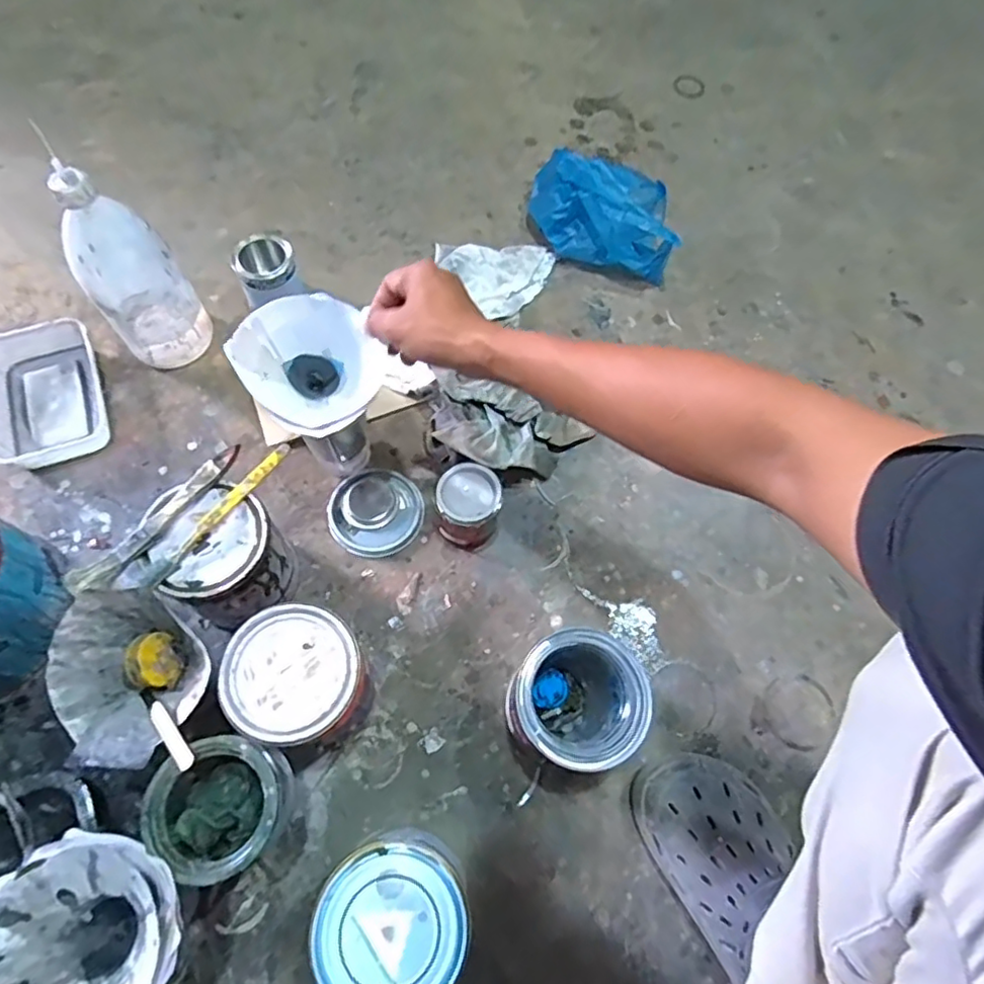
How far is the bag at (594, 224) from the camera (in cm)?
82.9
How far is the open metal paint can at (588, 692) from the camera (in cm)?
56.2
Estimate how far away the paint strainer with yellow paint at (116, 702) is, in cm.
49.3
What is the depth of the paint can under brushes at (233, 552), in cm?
58.7
